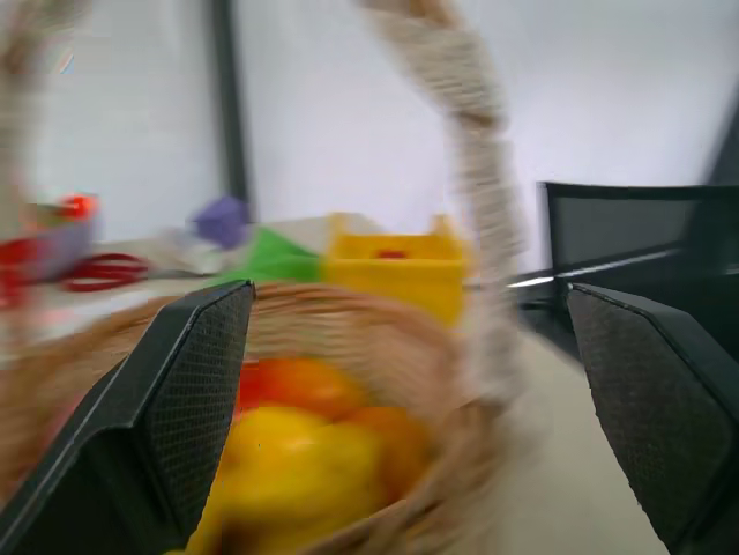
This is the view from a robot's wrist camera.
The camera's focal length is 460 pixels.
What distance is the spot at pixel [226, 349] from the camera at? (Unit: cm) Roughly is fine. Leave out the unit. 9
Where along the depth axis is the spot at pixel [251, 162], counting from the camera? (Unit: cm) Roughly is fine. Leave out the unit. 83
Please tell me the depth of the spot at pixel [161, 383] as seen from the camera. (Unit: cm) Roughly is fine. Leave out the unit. 6
